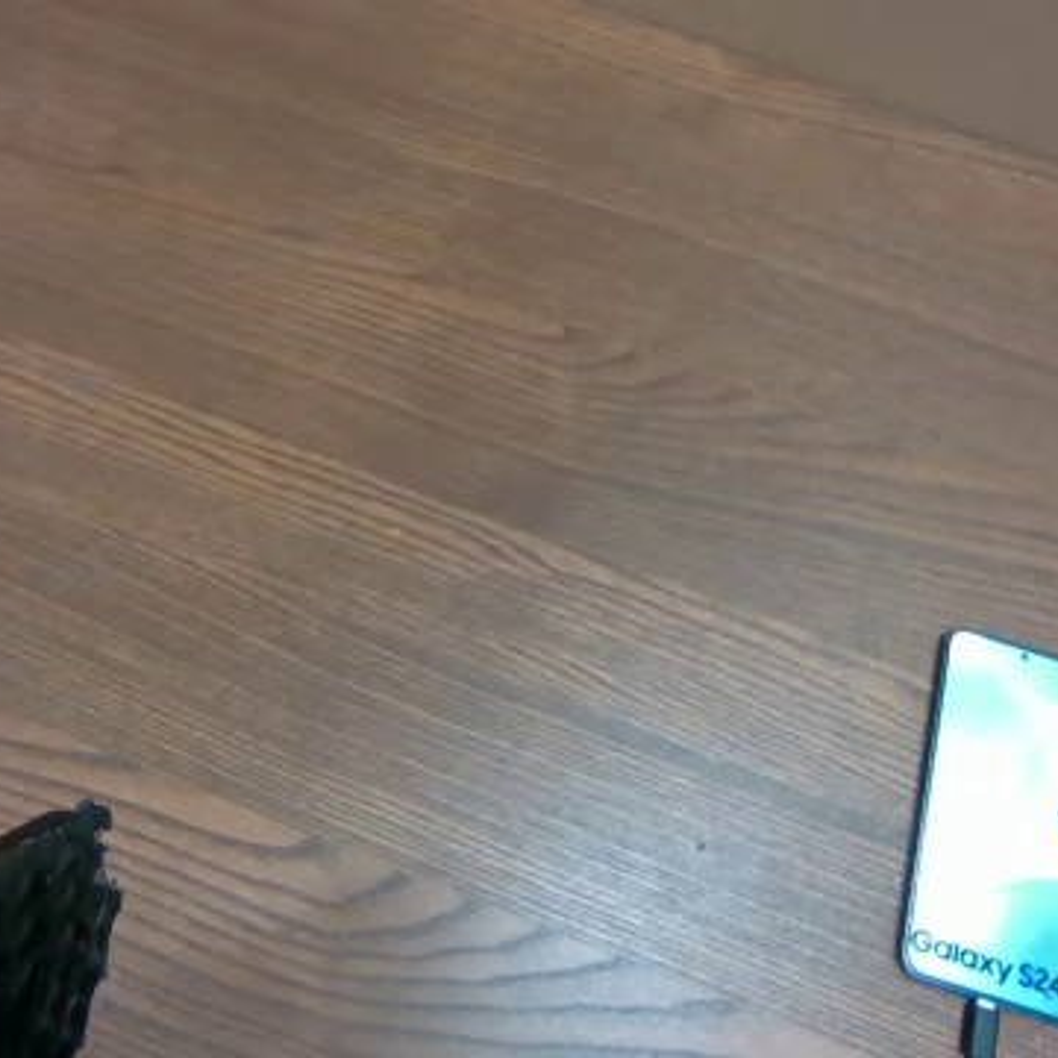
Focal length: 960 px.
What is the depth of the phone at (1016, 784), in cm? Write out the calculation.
Real size ≈ 15.5 cm
Opposite edges: (988, 997), (1035, 650)
Apparent size = √((1035 - 988)² + (997 - 650)²) = 350 px
Depth = focal length · real size / apparent size = 960 · 15.5 / 350 = 42.5 cm
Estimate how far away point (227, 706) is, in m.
0.41
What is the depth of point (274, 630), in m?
0.42
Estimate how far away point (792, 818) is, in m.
0.41
